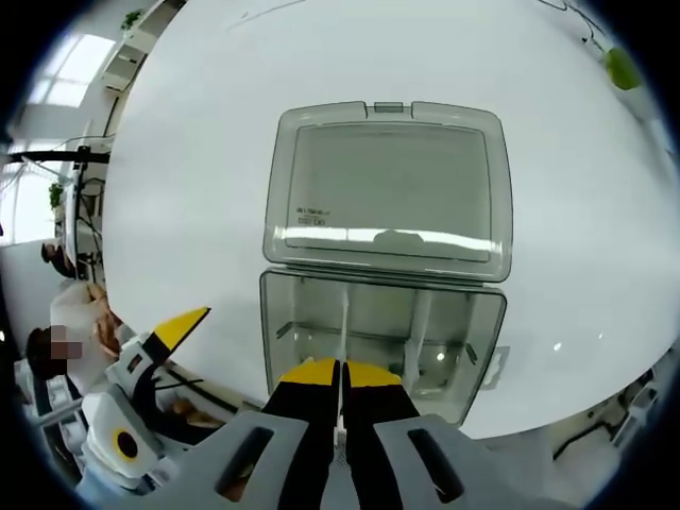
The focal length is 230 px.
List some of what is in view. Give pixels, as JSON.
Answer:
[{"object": "clear divider", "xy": [345, 320]}]

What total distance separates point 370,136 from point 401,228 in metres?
0.07

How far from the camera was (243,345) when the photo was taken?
218 millimetres

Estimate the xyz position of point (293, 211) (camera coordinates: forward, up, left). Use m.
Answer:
(0.153, 0.034, 0.033)

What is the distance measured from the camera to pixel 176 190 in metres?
0.22

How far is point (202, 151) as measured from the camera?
0.21m

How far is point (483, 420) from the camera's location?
158mm

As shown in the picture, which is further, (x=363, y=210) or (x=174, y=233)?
(x=174, y=233)

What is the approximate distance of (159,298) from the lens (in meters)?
0.26

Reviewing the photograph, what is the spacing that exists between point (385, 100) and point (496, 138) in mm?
96

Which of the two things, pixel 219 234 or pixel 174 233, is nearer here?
pixel 219 234

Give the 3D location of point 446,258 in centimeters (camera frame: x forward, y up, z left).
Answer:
(12.8, 0.1, -6.6)

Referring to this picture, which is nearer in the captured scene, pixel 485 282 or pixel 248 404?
pixel 485 282

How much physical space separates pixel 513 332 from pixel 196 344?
36.6cm

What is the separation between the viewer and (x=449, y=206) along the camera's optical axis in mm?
130

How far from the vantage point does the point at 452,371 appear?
0.16 metres

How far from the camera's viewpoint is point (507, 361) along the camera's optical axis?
0.15m

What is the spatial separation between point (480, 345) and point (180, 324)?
20.9 cm
